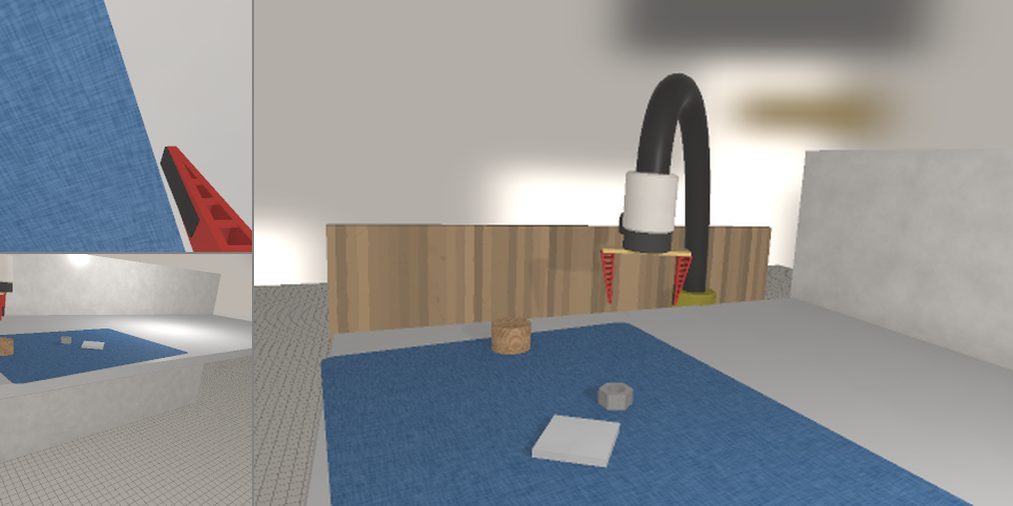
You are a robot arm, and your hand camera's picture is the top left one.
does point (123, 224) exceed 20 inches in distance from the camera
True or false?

false

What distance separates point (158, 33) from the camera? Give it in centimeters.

17.2 centimeters

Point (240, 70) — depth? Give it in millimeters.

194 millimeters

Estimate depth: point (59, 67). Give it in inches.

6.7 inches

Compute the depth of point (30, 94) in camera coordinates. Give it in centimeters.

17.6 centimeters

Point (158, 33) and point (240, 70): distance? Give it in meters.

0.049 meters

